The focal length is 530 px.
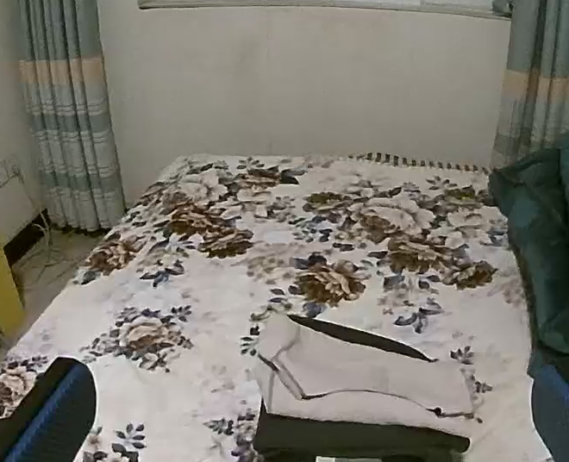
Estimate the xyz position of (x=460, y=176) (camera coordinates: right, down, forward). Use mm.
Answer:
(536, -164, 1538)

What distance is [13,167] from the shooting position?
2.06 meters

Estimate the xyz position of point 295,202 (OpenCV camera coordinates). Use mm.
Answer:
(30, -77, 1464)

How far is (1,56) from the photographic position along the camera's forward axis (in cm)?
188.5

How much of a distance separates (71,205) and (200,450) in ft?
5.54

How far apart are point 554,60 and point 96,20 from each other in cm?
171.9

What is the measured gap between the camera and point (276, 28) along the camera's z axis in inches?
70.22

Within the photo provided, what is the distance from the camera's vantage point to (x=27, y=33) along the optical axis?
6.060 ft

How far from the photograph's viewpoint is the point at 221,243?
1.32m

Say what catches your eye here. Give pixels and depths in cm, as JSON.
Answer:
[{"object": "folded beige garment", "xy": [360, 380], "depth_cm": 72.8}, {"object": "folded black garment", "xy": [352, 453], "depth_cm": 69.7}]

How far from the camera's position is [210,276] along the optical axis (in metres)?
1.21

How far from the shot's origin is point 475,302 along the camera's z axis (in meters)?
1.08

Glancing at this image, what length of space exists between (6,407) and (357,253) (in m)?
0.86

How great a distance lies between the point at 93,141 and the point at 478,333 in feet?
5.49

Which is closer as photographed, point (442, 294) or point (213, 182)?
point (442, 294)

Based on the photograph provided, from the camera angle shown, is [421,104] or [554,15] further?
[421,104]

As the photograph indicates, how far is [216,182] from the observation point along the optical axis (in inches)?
62.97

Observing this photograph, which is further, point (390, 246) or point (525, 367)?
point (390, 246)
